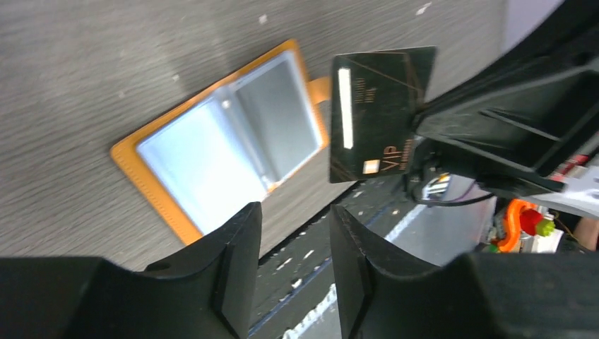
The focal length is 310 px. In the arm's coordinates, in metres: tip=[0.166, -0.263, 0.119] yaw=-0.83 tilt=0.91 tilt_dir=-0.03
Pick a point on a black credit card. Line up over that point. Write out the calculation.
Black credit card: at (374, 113)
Where the gripper would land: (205, 170)
Error right in the picture ~ 0.052 m
Error up in the picture ~ 0.043 m
Picture right, in the arm's axes = (cos(yaw), sin(yaw)) = (cos(-0.83), sin(-0.83)) = (0.675, -0.738)
Picture up, in the arm's axes = (-sin(yaw), cos(yaw)) = (0.738, 0.675)
Move = error right * picture right + error up * picture up = 0.052 * (0.675, -0.738) + 0.043 * (0.738, 0.675) = (0.067, -0.009) m
New position = tip + move = (0.166, -0.263) + (0.067, -0.009) = (0.233, -0.272) m
Length of the move = sqrt(0.067**2 + (-0.009)**2) = 0.068 m
Lined up to begin with (within 0.02 m)? 0.068 >= 0.02, so no
